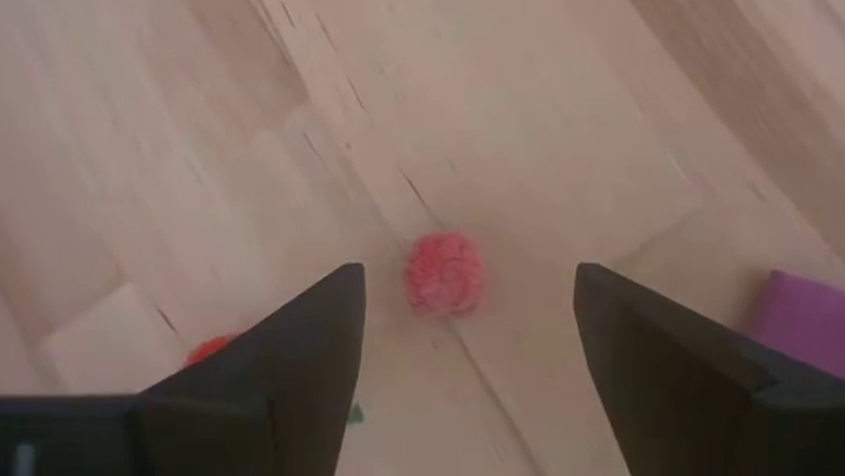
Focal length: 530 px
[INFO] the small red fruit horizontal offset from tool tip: Left by 0.5 cm.
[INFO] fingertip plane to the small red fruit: 5.9 cm.
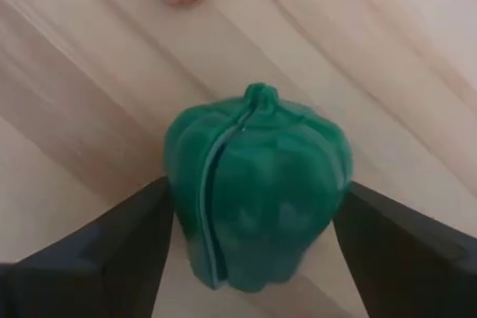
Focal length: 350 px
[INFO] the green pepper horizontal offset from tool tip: Left by 0.3 cm.
